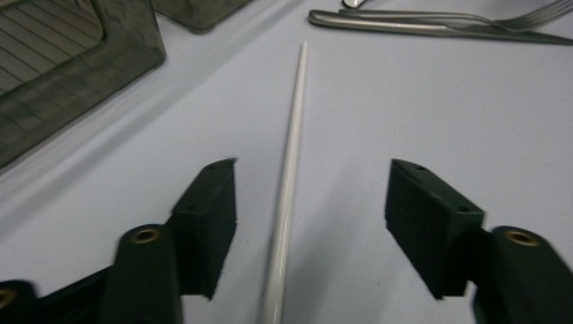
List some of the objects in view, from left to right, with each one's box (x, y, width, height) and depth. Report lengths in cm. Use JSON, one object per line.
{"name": "gray plastic tray", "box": [0, 0, 165, 167], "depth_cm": 18.3}
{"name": "white chopstick", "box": [264, 42, 44, 282], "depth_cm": 12.7}

